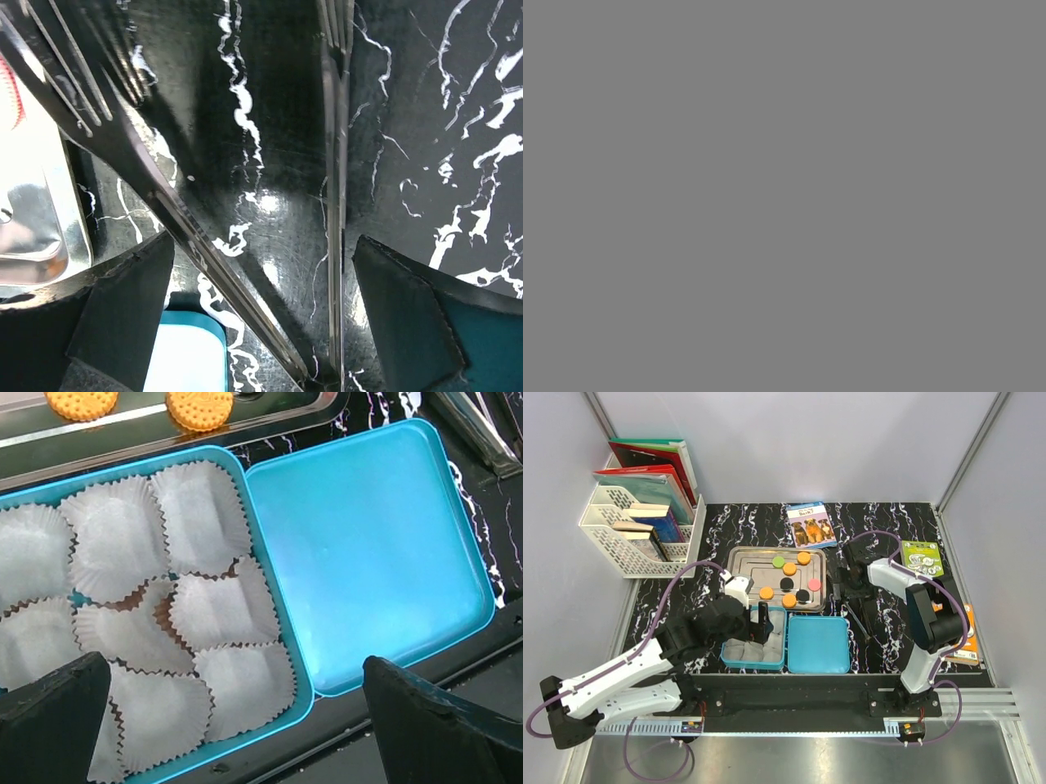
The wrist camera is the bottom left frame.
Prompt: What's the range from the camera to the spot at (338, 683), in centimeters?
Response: 34.7 centimeters

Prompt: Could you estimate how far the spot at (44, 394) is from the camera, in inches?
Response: 11.7 inches

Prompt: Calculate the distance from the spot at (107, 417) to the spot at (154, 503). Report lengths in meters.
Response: 0.080 meters

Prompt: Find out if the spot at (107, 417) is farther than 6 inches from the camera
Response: Yes

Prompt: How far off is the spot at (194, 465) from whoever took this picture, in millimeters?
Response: 297 millimeters

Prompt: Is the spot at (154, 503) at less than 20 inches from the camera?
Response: Yes

